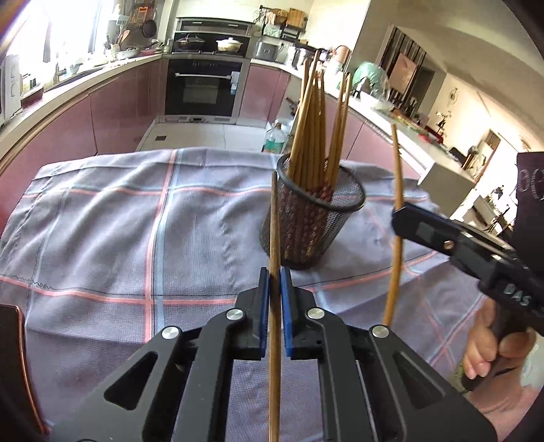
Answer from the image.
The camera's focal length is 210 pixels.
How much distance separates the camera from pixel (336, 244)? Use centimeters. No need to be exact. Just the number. 27
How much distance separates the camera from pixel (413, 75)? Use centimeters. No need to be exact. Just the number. 240
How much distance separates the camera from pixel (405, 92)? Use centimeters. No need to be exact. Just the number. 268
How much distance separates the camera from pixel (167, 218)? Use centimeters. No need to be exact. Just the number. 22
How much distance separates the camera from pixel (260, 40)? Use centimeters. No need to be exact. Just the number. 181
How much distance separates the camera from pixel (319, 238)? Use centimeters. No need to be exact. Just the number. 20
